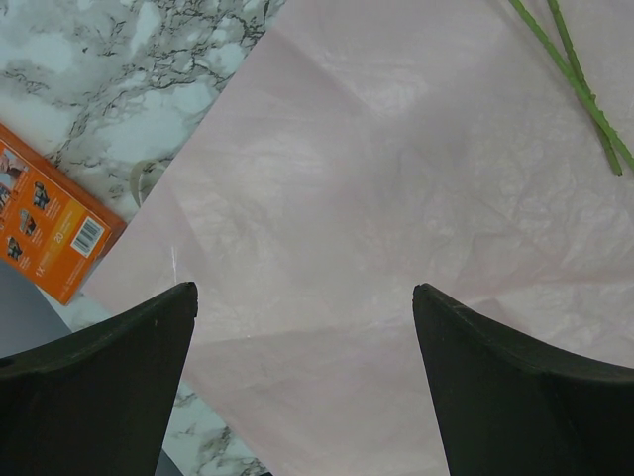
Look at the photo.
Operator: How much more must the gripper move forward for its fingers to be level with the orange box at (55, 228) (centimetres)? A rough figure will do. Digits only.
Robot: 14
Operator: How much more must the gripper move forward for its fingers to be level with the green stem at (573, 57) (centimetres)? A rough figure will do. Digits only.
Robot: 18
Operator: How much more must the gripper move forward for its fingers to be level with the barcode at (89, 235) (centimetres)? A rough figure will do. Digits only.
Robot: 14
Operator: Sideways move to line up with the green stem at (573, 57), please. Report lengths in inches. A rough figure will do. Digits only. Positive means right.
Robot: +7
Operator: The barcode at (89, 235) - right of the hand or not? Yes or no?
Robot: No.
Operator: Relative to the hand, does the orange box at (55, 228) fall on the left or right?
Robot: left
